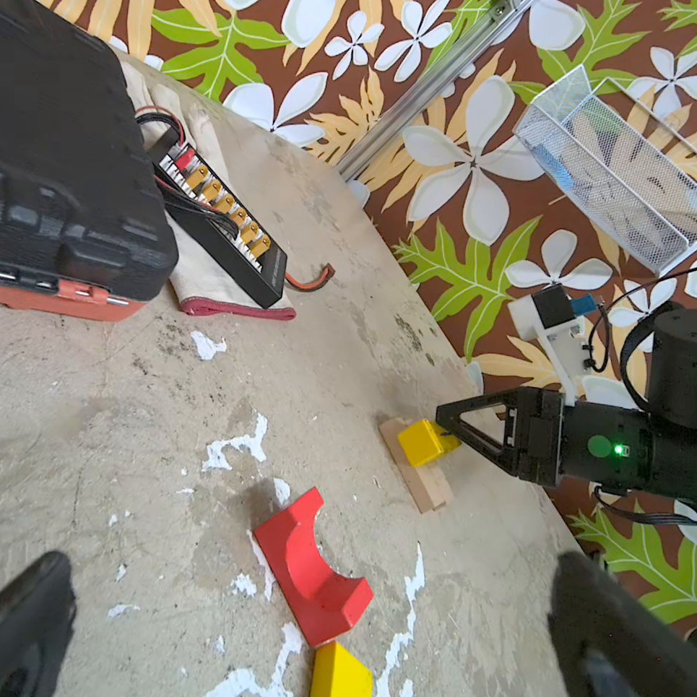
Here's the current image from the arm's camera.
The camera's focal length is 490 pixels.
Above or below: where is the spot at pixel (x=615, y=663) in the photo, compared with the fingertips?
Below.
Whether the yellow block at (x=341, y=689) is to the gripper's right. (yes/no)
Yes.
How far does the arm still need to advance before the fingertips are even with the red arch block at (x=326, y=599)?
Approximately 9.9 centimeters.
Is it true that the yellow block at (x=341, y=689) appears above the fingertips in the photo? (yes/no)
No.
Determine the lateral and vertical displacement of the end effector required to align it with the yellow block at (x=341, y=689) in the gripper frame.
Right by 1.5 centimeters, down by 16.7 centimeters.
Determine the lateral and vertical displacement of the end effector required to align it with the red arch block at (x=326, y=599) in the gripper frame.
Right by 1.0 centimeters, down by 15.0 centimeters.
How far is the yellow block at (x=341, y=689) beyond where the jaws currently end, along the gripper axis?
Approximately 6.9 centimeters.
